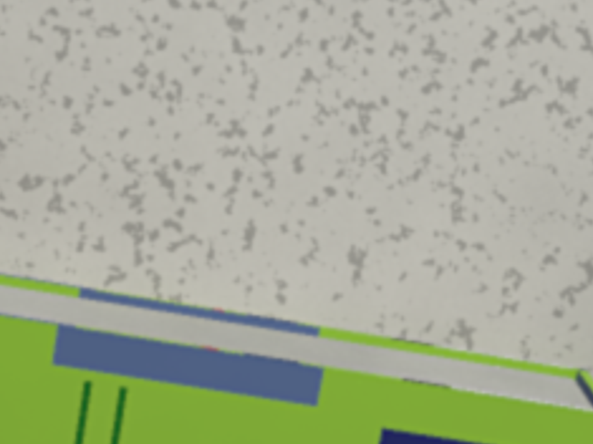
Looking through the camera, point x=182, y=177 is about 9.5 inches away.
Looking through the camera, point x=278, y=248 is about 9.6 inches away.
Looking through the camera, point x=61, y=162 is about 9.4 inches away.
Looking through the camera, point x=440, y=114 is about 9.4 inches away.
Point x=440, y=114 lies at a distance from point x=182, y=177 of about 2.0 inches.
